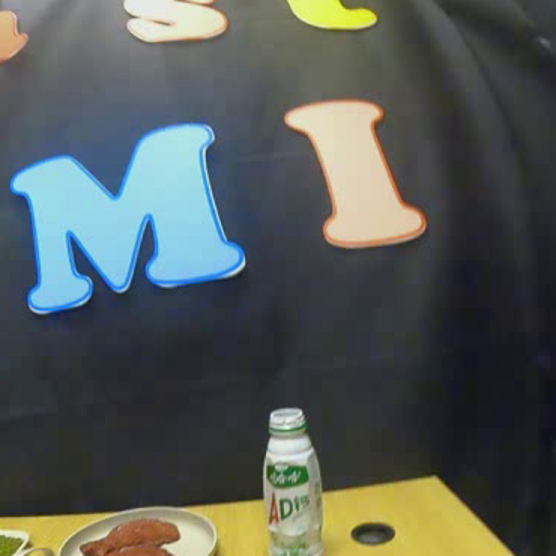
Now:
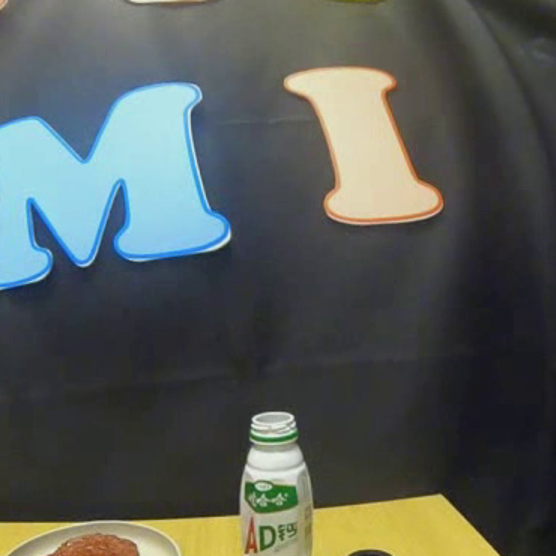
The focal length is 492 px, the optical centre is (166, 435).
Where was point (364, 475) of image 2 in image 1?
[366, 461]
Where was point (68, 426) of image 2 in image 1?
[112, 428]
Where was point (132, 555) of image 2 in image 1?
[174, 534]
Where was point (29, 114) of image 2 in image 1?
[61, 153]
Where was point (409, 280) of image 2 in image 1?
[399, 292]
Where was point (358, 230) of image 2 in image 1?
[353, 252]
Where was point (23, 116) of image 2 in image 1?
[55, 154]
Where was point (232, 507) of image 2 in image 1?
[255, 491]
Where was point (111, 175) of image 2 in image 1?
[140, 210]
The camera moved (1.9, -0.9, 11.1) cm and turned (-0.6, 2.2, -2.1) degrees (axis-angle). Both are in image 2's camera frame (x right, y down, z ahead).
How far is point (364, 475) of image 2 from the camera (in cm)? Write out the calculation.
In image 1: (366, 461)
Lens distortion: too large to triangulate
Estimated depth ~ 62.8 cm
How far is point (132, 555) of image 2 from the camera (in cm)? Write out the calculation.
In image 1: (174, 534)
Lens distortion: too large to triangulate
Estimated depth ~ 52.7 cm
